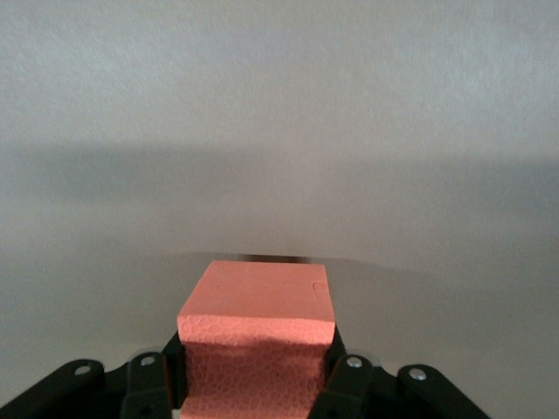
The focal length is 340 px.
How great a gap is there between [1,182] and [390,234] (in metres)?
0.230

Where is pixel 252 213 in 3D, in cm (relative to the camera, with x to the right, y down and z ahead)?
(-1.7, 0.0, 19.3)

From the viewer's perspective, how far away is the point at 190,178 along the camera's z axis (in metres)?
0.190

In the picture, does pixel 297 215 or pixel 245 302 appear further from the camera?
pixel 297 215

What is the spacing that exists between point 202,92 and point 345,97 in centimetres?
7.4

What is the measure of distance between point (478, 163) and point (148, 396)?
0.588 ft

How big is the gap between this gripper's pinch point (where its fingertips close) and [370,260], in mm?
77

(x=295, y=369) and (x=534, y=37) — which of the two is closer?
(x=295, y=369)

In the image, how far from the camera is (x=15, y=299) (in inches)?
8.74

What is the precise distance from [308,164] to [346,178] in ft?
0.071

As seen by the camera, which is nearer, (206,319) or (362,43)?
(206,319)

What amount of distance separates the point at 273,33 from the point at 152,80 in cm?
6.8

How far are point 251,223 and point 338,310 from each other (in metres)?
0.075

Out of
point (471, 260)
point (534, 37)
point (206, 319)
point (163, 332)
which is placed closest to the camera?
point (206, 319)

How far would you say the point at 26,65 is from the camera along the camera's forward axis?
180 millimetres

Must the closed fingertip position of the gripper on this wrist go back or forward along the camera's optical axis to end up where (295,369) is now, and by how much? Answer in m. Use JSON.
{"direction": "back", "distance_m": 0.037}

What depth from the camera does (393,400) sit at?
10.3cm

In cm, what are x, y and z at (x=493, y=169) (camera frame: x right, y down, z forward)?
(11.0, -2.3, 17.6)

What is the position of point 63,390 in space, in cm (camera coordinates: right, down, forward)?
(-6.3, 5.1, 9.6)

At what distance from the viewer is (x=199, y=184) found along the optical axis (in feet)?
0.625

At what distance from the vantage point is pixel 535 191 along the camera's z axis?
6.97 inches

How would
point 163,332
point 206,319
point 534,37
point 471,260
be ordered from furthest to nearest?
point 163,332 > point 471,260 > point 534,37 > point 206,319

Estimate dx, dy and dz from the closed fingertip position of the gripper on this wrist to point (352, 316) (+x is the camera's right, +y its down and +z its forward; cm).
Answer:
(5.3, 0.1, 4.1)

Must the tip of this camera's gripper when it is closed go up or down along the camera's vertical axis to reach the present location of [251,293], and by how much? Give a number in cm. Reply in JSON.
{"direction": "up", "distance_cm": 2.8}

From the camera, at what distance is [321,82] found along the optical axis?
0.561 ft

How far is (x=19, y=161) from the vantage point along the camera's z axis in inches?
7.68

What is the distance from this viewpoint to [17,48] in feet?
0.584
